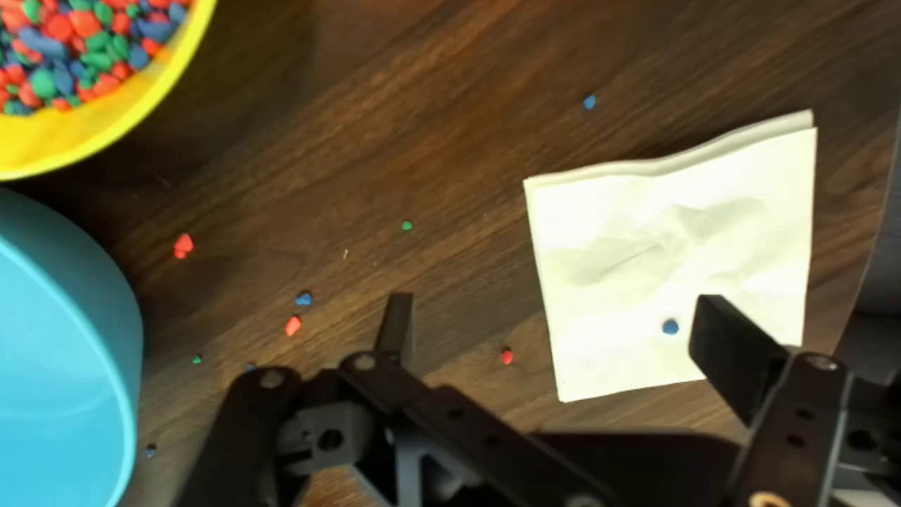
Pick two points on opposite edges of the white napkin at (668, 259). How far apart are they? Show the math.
Actual span ≈ 12.1 cm
Opposite edges: (540, 281), (811, 235)
Apparent span = √((811 − 540)² + (281 − 235)²) = 275 px
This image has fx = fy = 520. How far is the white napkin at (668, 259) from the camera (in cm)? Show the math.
Depth = focal length × actual span / apparent span = 520 × 12.1 / 275 = 22.9 cm
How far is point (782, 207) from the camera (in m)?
0.22
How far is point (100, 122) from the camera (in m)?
0.15
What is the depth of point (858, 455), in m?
0.11
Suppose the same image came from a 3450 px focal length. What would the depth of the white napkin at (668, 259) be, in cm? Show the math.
Depth = focal length × actual span / apparent span = 3450 × 12.1 / 275 = 151.8 cm
